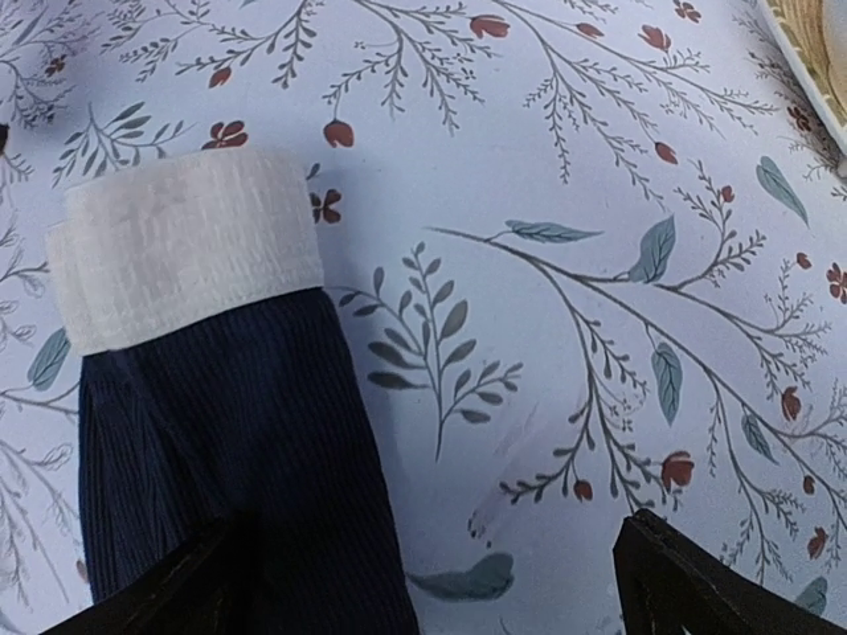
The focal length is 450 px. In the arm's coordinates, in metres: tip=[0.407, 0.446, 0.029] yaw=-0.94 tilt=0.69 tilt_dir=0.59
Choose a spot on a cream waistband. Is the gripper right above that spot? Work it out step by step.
Cream waistband: at (168, 244)
Going straight down, the gripper lands at: (430, 531)
Error right in the image ≈ -0.051 m
Error up in the image ≈ 0.062 m
Image right, in the arm's axes = (cos(yaw), sin(yaw)) = (cos(-0.94), sin(-0.94)) = (0.590, -0.808)
Image up, in the arm's axes = (-sin(yaw), cos(yaw)) = (0.808, 0.590)
Move = error right · image right + error up · image up = -0.051 · (0.590, -0.808) + 0.062 · (0.808, 0.590) = (0.020, 0.078) m
New position = tip + move = (0.407, 0.446) + (0.020, 0.078) = (0.427, 0.524) m
Length of the move = √(0.020² + 0.078²) = 0.081 m
Lined up (within 0.02 m)? 0.081 ≥ 0.02, so no
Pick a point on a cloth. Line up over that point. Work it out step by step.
Cloth: at (219, 413)
Going straight down, the gripper lands at: (430, 531)
Error right in the image ≈ -0.044 m
Error up in the image ≈ 0.030 m
Image right, in the arm's axes = (cos(yaw), sin(yaw)) = (cos(-0.94), sin(-0.94)) = (0.590, -0.808)
Image up, in the arm's axes = (-sin(yaw), cos(yaw)) = (0.808, 0.590)
Move = error right · image right + error up · image up = -0.044 · (0.590, -0.808) + 0.030 · (0.808, 0.590) = (-0.002, 0.053) m
New position = tip + move = (0.407, 0.446) + (-0.002, 0.053) = (0.405, 0.499) m
Length of the move = √((-0.002)² + 0.053²) = 0.053 m
Lined up before the move (within 0.02 m)? 0.053 ≥ 0.02, so no
